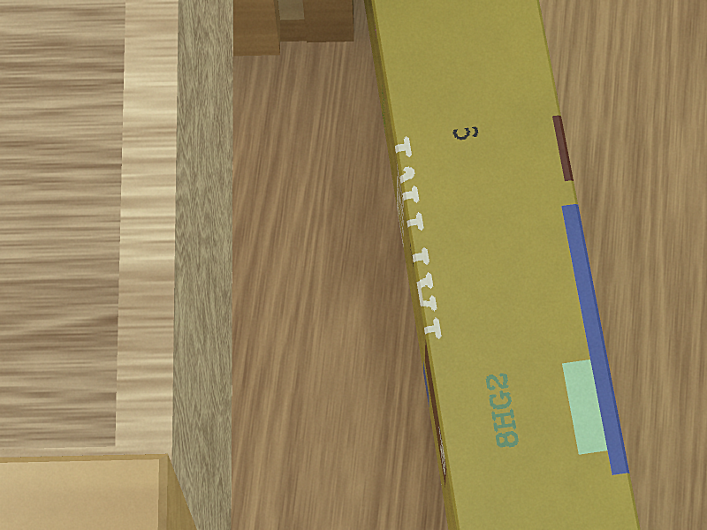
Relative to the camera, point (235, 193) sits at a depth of 614mm.
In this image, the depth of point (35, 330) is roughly 422mm.
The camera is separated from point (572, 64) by 625mm.
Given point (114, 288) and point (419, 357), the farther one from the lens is point (419, 357).
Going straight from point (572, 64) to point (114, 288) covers 237mm.
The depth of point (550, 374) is 553mm.
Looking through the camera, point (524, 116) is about 578mm away.
